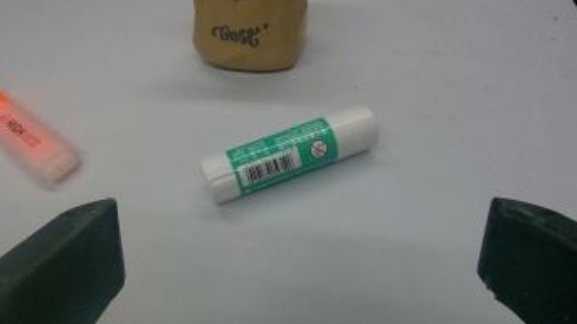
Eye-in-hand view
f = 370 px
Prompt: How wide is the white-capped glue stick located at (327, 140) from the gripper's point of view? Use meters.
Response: 0.023 meters.

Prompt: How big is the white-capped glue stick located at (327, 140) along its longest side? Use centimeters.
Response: 9.4 centimeters.

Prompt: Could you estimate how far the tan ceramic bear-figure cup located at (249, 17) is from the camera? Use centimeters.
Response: 22.4 centimeters.

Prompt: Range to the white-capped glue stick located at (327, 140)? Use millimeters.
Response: 190 millimeters.

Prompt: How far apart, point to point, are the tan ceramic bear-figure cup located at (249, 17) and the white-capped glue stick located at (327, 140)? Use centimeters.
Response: 9.6 centimeters.

